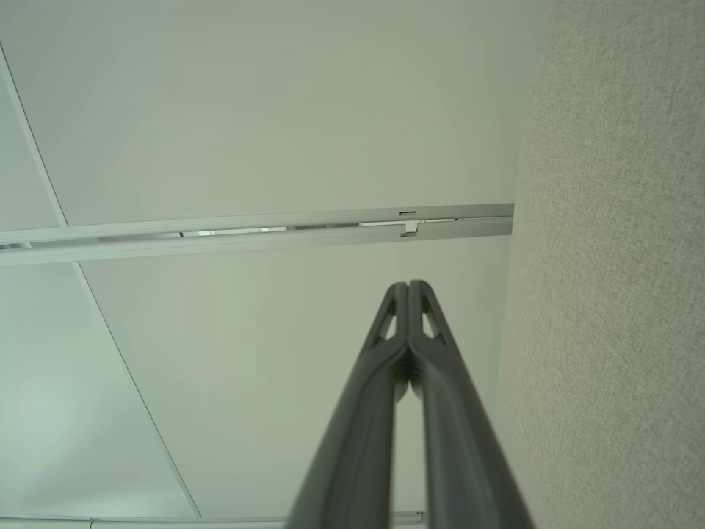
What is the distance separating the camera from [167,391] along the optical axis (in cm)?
93.5

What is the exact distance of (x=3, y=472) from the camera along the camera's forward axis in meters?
1.073

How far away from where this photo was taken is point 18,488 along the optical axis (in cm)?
110.0

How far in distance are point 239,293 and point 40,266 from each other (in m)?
0.416

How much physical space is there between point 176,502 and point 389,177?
1.110 metres

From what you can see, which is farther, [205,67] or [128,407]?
[128,407]

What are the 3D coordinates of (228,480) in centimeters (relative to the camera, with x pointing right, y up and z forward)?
(-35.1, -61.8, 106.5)

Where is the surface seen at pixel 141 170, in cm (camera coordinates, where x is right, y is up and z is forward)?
(-40.4, 18.2, 73.5)

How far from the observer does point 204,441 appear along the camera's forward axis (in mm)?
999

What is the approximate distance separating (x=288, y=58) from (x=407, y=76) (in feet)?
0.689

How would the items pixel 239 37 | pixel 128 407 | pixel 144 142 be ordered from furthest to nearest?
pixel 128 407, pixel 144 142, pixel 239 37

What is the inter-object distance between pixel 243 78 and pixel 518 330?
0.619 metres

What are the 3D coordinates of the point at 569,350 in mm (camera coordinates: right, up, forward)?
(149, -60, 231)

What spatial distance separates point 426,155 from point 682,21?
1.879 feet

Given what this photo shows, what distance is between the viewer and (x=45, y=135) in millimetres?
721

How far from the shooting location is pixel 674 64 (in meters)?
0.130

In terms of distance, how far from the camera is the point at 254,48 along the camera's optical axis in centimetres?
63.6

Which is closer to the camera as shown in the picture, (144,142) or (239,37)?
(239,37)

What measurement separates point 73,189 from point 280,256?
0.419 meters

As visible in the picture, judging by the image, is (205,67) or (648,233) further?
(205,67)

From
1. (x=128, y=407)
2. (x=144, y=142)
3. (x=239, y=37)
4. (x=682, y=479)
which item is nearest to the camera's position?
(x=682, y=479)

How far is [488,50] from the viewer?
605 mm

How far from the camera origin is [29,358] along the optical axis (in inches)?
35.66
